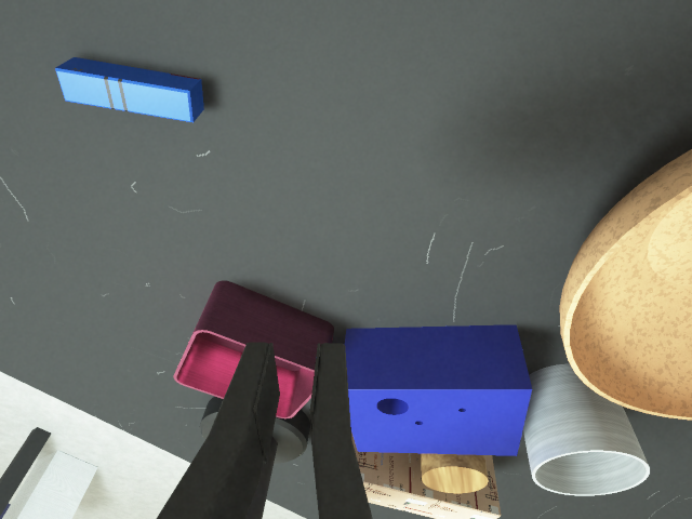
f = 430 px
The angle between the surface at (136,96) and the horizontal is 0°.
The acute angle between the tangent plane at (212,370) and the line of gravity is 0°.
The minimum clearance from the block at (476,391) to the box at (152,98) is 15.6 cm.
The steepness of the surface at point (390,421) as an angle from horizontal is 0°.
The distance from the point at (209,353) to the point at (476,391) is 17.4 cm.
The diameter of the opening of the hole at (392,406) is 1.9 cm.
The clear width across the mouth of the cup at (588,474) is 6.0 cm.
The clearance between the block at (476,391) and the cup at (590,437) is 0.6 cm.
